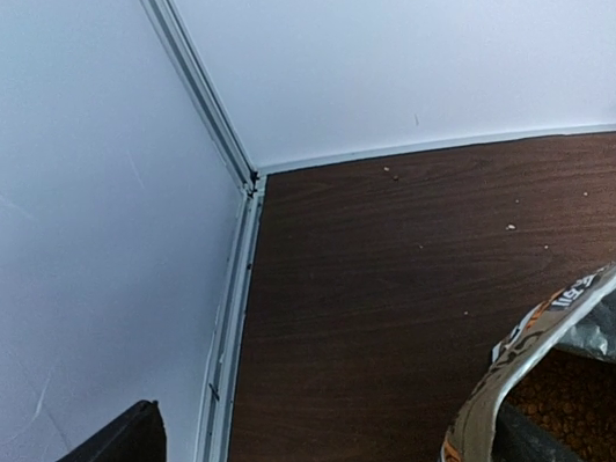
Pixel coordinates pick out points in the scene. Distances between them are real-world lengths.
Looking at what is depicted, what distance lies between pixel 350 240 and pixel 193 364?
0.27 m

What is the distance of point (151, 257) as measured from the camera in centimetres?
42.4

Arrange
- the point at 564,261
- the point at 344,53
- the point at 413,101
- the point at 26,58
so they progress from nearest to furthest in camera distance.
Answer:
the point at 26,58
the point at 564,261
the point at 344,53
the point at 413,101

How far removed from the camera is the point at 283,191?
0.63 metres

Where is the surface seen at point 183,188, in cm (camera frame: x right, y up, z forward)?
(-17.0, 5.8, 51.1)

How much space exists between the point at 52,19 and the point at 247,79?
0.32 metres

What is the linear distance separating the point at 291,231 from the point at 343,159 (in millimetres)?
162

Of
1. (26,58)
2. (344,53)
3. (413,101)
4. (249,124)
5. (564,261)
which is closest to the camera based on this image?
(26,58)

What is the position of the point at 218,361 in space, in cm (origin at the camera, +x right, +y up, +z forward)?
(-12.0, -17.4, 49.2)

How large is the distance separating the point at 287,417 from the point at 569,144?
585 millimetres

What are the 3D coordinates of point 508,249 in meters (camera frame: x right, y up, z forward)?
(0.256, -0.024, 0.452)

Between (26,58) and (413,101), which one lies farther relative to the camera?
(413,101)

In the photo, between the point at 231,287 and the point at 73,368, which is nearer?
the point at 73,368

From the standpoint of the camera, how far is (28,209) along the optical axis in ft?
0.87

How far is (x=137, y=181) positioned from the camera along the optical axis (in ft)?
1.37

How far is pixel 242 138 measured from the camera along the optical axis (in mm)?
652

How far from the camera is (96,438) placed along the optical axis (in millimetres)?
75

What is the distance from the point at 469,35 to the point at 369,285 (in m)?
0.38

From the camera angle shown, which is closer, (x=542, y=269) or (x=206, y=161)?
(x=542, y=269)

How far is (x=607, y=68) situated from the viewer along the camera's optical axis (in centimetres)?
46.6

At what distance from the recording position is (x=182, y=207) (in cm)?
50.1

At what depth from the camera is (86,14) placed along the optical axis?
33.2 cm

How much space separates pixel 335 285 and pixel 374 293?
53 millimetres
